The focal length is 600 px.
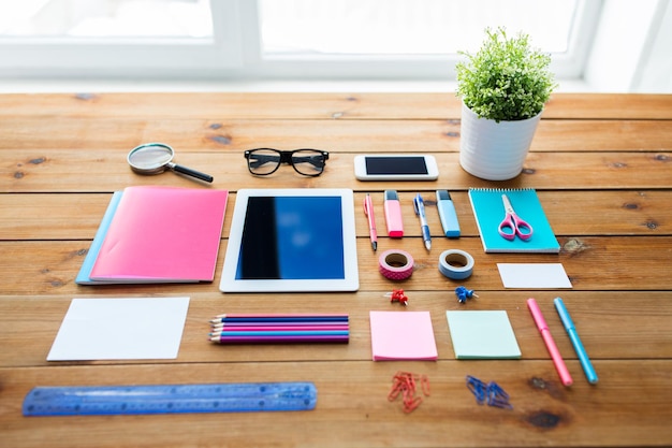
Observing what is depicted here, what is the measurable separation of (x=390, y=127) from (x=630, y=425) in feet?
2.83

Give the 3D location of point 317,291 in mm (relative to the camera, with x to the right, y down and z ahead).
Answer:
(-31, 113, 1007)

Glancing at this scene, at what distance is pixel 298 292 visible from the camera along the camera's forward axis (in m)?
1.00

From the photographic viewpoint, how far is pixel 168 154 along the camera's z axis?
4.37 feet

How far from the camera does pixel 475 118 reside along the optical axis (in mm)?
1196

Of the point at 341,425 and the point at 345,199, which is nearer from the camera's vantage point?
the point at 341,425

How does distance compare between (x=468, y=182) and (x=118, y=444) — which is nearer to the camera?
(x=118, y=444)

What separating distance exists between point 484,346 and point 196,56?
1.37 meters

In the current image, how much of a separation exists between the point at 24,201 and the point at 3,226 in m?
0.08

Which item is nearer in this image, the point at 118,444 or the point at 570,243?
the point at 118,444

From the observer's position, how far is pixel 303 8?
6.15ft

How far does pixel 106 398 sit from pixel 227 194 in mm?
491

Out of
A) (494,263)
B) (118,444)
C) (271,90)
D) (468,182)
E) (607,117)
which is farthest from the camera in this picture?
(271,90)

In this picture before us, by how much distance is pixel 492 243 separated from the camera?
1096mm

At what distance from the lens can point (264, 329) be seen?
0.93 m

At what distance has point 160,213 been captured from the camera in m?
1.15

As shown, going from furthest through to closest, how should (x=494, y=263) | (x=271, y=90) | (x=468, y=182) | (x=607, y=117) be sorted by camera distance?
1. (x=271, y=90)
2. (x=607, y=117)
3. (x=468, y=182)
4. (x=494, y=263)

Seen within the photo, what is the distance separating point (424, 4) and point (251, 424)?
4.89 ft

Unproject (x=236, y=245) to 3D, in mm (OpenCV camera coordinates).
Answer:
(-180, 39, 1089)

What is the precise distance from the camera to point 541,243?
110 cm

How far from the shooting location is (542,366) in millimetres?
889

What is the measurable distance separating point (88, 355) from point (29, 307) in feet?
0.52

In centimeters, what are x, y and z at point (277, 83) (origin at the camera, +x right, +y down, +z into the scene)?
(-19, -45, 192)
